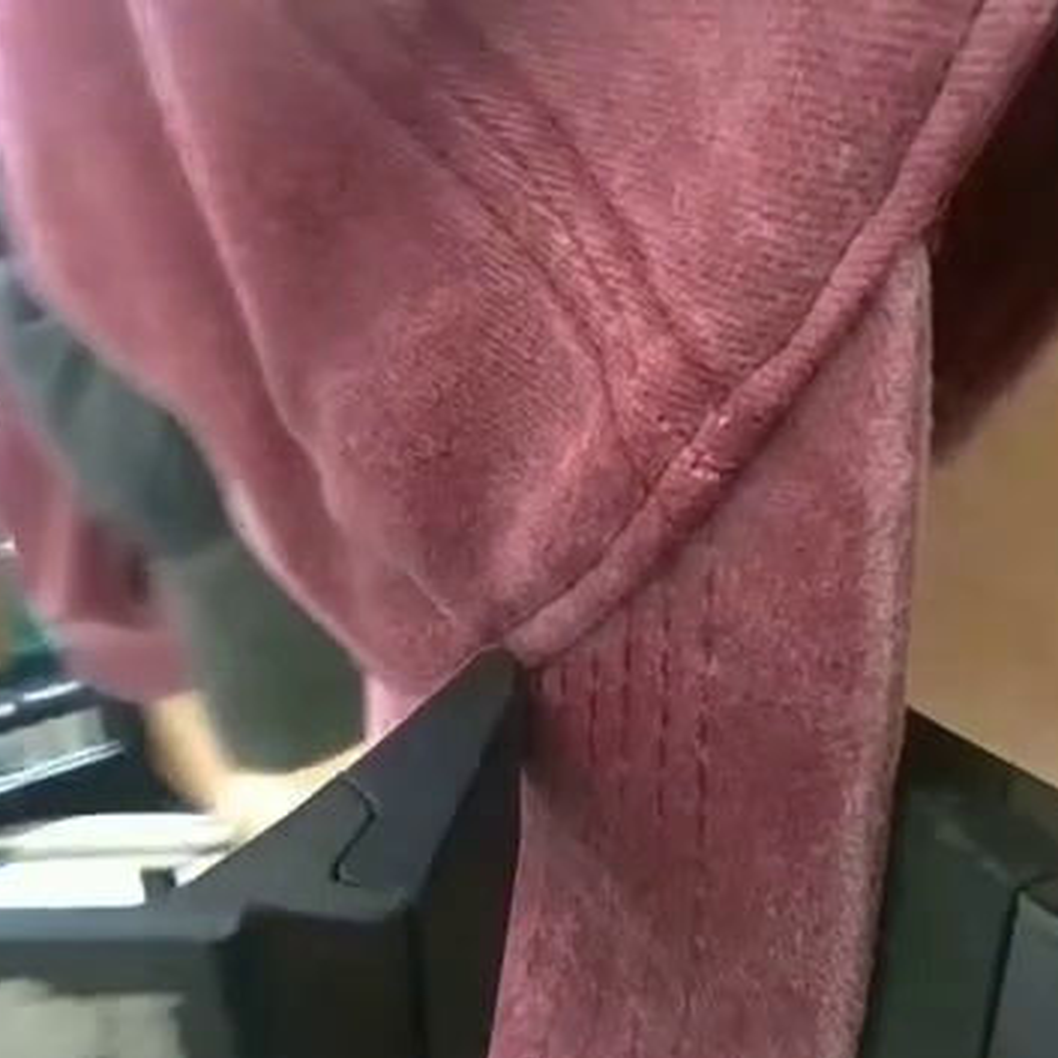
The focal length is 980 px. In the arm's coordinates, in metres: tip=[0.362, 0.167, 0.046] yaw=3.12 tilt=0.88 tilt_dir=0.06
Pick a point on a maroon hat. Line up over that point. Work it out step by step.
Maroon hat: pixel (711, 690)
Going straight down, the gripper lands at: (665, 705)
Error right in the image ≈ 0.016 m
Error up in the image ≈ 0.014 m
Image right, in the arm's axes = (cos(yaw), sin(yaw)) = (cos(3.12), sin(3.12)) = (-1.000, 0.022)
Image up, in the arm's axes = (-sin(yaw), cos(yaw)) = (-0.022, -1.000)
Move = error right · image right + error up · image up = 0.016 · (-1.000, 0.022) + 0.014 · (-0.022, -1.000) = (-0.016, -0.014) m
Goal = tip + move = (0.362, 0.167) + (-0.016, -0.014) = (0.346, 0.153) m
Distance to move = √((-0.016)² + (-0.014)²) = 0.021 m
Lined up before the move (within 0.02 m)? 0.021 ≥ 0.02, so no
